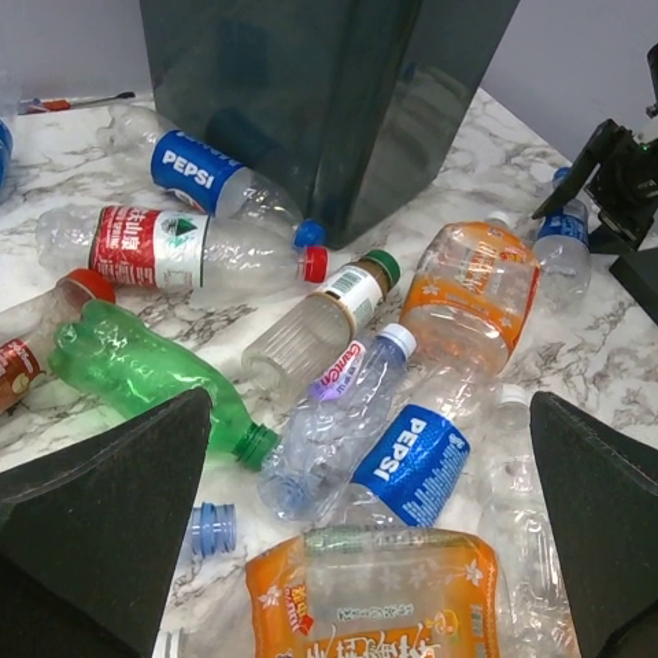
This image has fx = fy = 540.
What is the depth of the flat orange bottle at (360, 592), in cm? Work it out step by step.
True size ≈ 13.3 cm
Endpoints: (250, 592), (496, 592)
Size in the image = 496 - 250 = 246 px
Distance = focal length · true size / size in the image = 540 · 13.3 / 246 = 29.2 cm
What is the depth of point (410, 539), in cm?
30.5
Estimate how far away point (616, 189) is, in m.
0.54
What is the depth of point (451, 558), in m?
0.30
